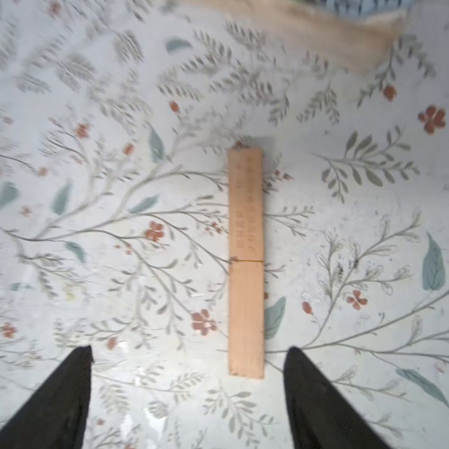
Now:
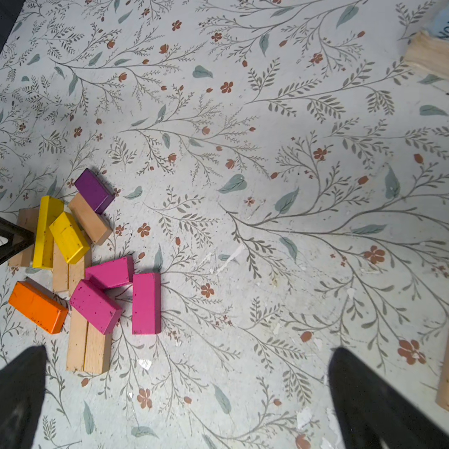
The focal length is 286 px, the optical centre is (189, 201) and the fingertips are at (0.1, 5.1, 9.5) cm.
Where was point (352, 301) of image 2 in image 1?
[144, 289]
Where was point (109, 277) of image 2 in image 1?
out of view
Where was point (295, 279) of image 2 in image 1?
[89, 285]
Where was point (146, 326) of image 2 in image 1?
out of view
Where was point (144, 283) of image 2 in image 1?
out of view
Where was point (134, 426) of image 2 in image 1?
out of view
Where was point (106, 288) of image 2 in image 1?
out of view
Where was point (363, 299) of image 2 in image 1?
[153, 284]
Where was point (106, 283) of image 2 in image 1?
out of view
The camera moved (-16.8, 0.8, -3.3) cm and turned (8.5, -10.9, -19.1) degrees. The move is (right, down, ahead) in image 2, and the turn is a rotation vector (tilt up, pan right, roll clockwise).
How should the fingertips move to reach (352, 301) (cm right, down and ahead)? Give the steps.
Same point in image 1: (144, 289)
Lens distortion: small
Corrected for the turn = (144, 289) rotated by (-8.5, 10.9, 19.1) degrees = (163, 323)
Shift in x = 163 - 352 = -189 px
Pixels from centre = 163 - 189 = -26 px
Depth = (focal length × move right - pixels from centre × move ahead) / shift = (286 × (-16.8) - (-26) × (-3.3)) / (-189) = (-4804.8 - 85.8) / (-189) = -4890.6 / (-189) = 25.9 cm
Right of the camera ≈ 14.8 cm
Down from the camera ≈ 8.4 cm
From the fingertips = (right, down, depth) - fingertips = (14.8, 8.4, 25.9) - (0.1, 5.1, 9.5) = (14.7, 3.3, 16.4) cm
Is that point where the fingertips would close? no
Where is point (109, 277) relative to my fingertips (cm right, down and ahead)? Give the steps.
Same point in image 1: out of view, so can't triangulate
Depth ≈ 33.8 cm
Right of the camera ≈ -9.4 cm
Down from the camera ≈ 8.4 cm
From the fingertips = (right, down, depth) - fingertips = (-9.4, 8.4, 33.8) - (0.1, 5.1, 9.5) = (-9.5, 3.3, 24.3) cm
Is that point where the fingertips would close? no
